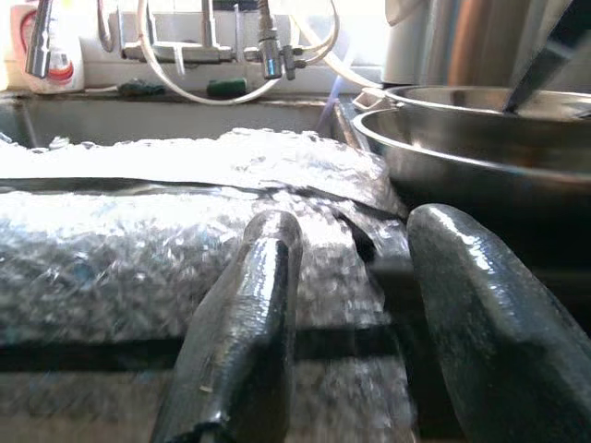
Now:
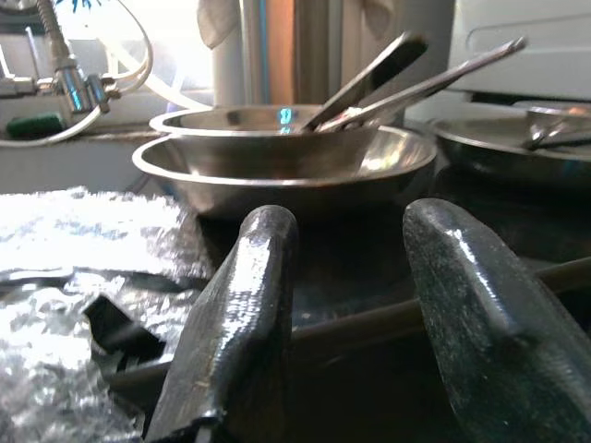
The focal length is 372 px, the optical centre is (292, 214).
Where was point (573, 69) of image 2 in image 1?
out of view
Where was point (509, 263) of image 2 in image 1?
on the gripper
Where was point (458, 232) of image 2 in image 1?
on the gripper
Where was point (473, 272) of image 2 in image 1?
on the gripper
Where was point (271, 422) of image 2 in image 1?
on the gripper
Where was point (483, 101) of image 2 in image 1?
out of view
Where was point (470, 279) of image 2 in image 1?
on the gripper
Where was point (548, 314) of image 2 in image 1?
on the gripper
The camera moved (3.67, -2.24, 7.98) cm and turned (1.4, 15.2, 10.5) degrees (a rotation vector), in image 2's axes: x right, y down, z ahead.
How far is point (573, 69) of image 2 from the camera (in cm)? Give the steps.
In image 1: out of view, so can't triangulate
Depth by eye ≈ 39.9 cm
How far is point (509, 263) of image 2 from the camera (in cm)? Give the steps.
In image 1: it moves with the camera, so can't triangulate
Depth by eye ≈ 6.3 cm
